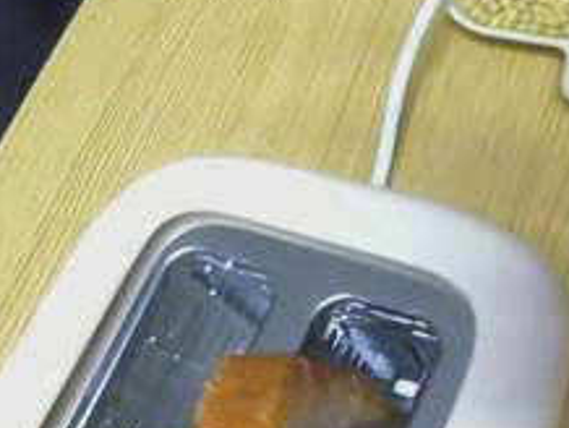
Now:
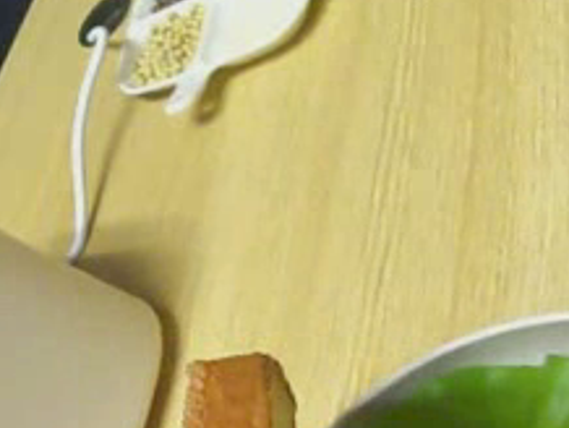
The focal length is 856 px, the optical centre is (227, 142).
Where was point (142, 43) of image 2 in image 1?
out of view
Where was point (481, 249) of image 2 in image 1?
out of view
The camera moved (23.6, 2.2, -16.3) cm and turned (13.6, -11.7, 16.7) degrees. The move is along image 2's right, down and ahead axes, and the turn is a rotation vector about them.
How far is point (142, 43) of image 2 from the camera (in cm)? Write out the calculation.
Match in image 1: out of view, so can't triangulate
Estimated depth ≈ 55.8 cm
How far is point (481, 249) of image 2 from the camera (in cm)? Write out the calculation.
Match in image 1: out of view, so can't triangulate
Estimated depth ≈ 30.8 cm
